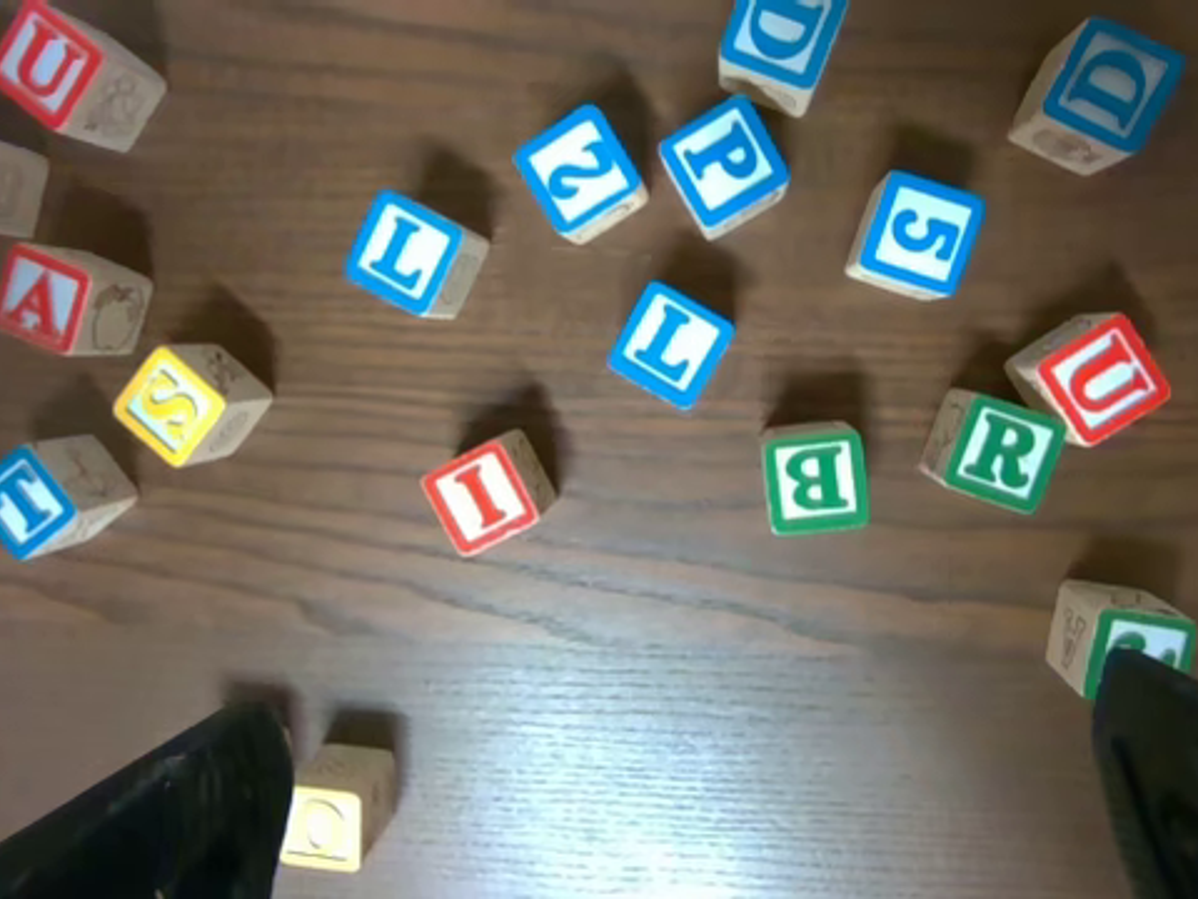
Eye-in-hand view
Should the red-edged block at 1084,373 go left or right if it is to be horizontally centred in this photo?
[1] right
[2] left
[2] left
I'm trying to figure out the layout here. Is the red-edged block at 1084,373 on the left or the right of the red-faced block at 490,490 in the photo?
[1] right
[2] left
[1] right
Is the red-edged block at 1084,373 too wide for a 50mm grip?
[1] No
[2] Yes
[1] No
